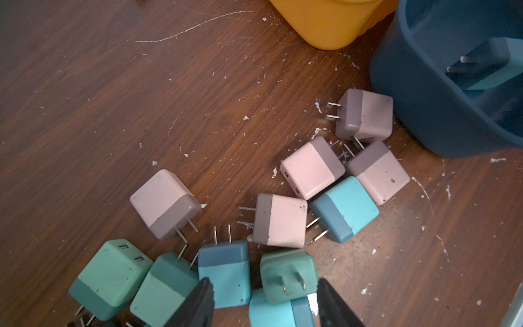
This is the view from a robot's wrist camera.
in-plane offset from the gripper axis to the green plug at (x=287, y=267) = 2 centimetres to the right, 3 centimetres down
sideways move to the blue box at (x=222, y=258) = 3 centimetres to the left
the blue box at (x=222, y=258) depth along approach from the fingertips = 4 centimetres
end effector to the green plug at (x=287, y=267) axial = 3 centimetres
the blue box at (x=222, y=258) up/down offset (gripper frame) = 3 centimetres down
